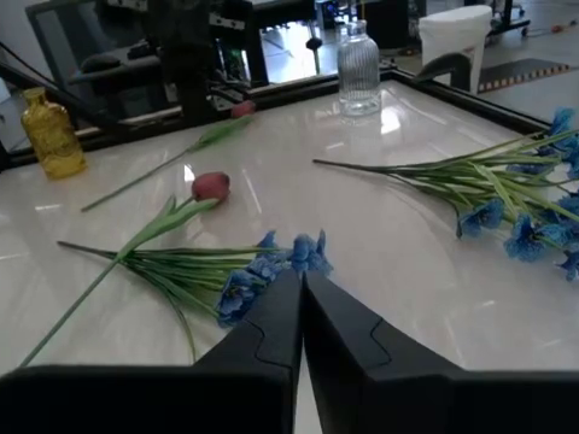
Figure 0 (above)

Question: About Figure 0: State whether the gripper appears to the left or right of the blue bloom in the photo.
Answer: left

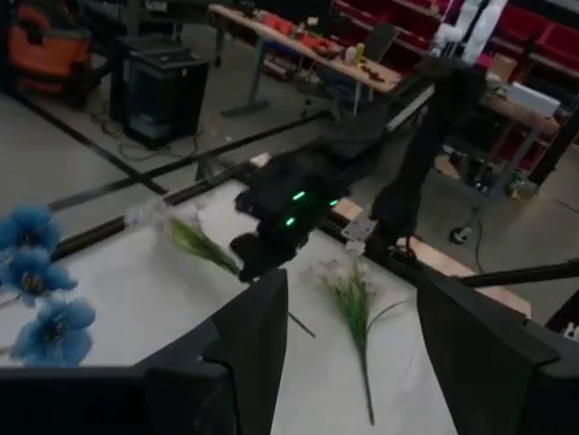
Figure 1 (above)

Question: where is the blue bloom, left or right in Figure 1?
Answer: left

